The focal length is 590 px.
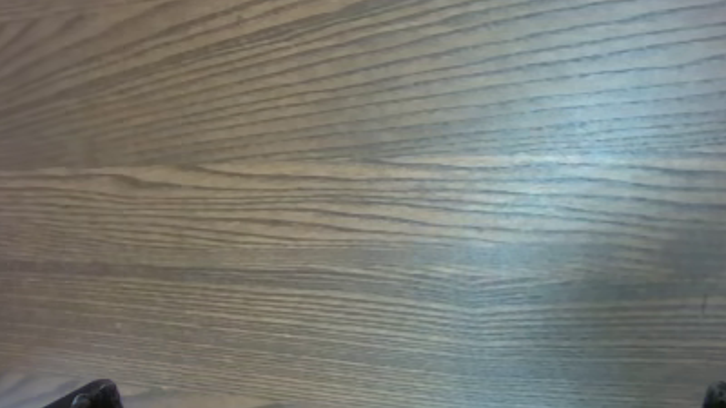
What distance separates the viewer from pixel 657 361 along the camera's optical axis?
0.318 meters

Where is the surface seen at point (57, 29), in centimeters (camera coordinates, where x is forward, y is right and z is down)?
(47.8, -23.9, -13.7)

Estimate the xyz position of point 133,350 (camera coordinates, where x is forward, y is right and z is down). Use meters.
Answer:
(0.453, -0.170, 0.110)

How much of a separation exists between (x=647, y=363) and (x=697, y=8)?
7.87 inches

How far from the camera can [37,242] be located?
487mm

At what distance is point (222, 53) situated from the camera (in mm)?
421

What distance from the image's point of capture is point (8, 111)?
49.8 cm

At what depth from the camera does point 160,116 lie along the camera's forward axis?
442 mm

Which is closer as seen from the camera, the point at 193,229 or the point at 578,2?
the point at 578,2

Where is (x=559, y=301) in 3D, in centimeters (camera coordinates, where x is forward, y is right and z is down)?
(33.8, 11.6, 5.7)

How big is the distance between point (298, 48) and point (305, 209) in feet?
0.356

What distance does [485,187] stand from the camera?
353 millimetres

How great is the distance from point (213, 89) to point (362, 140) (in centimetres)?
12.0

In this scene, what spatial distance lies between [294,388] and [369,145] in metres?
0.171

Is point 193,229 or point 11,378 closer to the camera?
point 193,229

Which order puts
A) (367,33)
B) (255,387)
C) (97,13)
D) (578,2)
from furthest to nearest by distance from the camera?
(97,13)
(255,387)
(367,33)
(578,2)

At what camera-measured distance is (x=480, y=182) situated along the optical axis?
35.4cm

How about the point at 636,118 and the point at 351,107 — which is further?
the point at 351,107

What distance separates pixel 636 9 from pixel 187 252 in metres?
0.334

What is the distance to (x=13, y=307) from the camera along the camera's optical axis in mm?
498

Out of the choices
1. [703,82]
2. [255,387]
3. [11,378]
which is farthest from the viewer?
[11,378]

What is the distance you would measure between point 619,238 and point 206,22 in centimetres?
31.4

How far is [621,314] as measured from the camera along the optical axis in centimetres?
32.5
